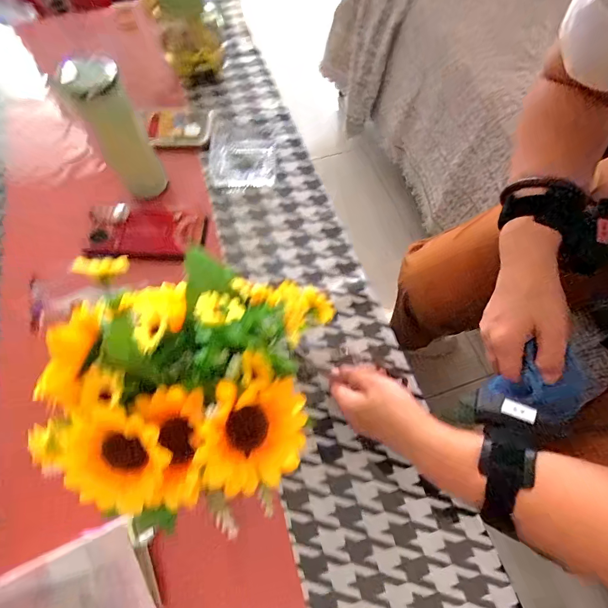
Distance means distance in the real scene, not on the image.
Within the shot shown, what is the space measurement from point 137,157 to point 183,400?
0.401m

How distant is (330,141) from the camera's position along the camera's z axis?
149.6 centimetres

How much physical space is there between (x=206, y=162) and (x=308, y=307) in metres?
0.357

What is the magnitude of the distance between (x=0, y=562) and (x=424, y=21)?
3.837 ft

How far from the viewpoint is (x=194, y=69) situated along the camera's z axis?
1.928 ft

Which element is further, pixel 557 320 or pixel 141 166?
pixel 141 166

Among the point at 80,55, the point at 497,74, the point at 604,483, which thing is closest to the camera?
the point at 604,483

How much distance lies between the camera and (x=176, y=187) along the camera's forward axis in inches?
23.60

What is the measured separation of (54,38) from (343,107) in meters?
0.882

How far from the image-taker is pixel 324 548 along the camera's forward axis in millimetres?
349

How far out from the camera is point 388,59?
0.868 m

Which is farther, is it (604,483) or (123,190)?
(123,190)

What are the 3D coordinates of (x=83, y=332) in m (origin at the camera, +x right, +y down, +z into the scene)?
(-0.166, 0.022, 0.261)

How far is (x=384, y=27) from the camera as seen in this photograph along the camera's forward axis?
2.610 feet

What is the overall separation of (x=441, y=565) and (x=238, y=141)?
1.996 ft

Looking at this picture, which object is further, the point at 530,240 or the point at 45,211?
the point at 45,211

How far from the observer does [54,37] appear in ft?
2.431

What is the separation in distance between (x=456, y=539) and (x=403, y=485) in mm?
68

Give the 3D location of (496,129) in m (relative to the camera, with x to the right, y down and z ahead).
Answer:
(0.351, -0.318, 0.634)

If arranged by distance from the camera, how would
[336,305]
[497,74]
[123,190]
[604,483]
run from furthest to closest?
[497,74]
[123,190]
[336,305]
[604,483]

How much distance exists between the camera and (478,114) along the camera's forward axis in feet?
2.165

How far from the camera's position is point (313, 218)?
0.509m

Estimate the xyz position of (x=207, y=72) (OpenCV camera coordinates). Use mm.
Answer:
(-169, -403, 604)
